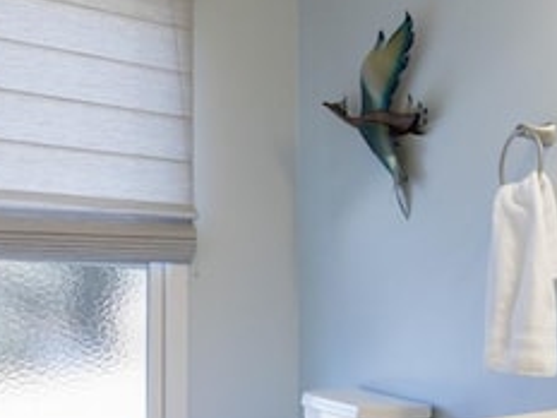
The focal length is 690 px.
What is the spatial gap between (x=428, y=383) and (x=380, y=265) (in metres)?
0.43

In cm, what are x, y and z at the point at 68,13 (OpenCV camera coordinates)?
(-60, -58, 252)

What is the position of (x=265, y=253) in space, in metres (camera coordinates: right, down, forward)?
(-0.03, 0.17, 2.66)

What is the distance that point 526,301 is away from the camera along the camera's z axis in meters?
1.29

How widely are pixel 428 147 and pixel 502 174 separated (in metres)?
0.40

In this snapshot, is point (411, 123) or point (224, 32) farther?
point (224, 32)

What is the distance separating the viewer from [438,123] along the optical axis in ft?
6.21

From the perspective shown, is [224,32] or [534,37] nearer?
[534,37]

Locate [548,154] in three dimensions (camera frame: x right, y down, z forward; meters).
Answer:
(0.59, -0.13, 1.47)

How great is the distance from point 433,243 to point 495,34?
0.56 meters

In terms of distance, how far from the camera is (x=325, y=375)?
2.45m

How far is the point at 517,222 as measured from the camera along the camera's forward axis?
1.36 meters

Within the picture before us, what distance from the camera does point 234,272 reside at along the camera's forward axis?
2.61 meters

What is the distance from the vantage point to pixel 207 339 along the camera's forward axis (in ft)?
8.33

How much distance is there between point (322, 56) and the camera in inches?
102

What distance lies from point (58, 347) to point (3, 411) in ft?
0.80

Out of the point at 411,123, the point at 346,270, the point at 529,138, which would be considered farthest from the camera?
the point at 346,270

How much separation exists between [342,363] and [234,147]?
873mm

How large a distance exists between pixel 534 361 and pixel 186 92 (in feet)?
5.56

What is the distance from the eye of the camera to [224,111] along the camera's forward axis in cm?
267

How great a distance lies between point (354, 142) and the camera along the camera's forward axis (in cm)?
234

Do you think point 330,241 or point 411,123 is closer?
point 411,123

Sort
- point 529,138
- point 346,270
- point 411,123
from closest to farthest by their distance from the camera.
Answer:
1. point 529,138
2. point 411,123
3. point 346,270
